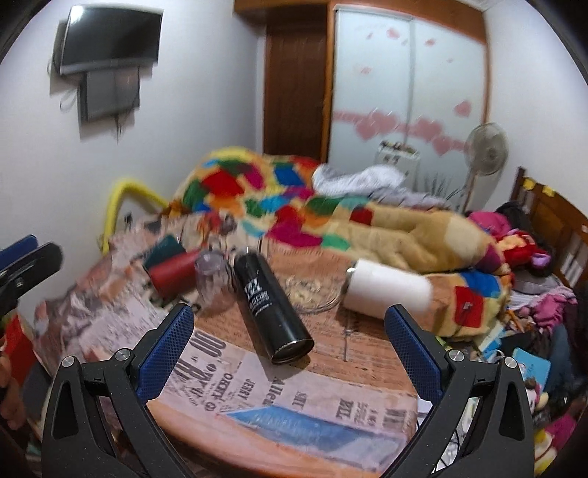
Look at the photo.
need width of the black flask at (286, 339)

The width across the black flask at (286, 339) works out to 5.7 centimeters.

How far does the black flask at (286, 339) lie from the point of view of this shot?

The black flask at (286, 339) sits 26.2 centimeters from the camera.

